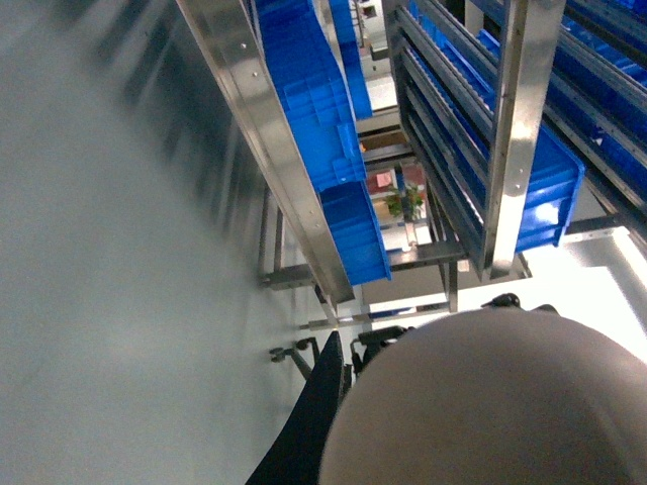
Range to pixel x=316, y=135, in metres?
Roughly 1.019 m.
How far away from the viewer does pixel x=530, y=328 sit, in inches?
Roughly 3.4 in.
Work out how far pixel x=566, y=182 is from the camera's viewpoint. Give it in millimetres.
Roughly 1139 mm.
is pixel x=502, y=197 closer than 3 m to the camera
Yes.
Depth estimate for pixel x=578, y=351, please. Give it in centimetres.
Roughly 8.0 cm.
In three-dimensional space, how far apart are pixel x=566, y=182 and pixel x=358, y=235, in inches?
Roughly 24.1 in.
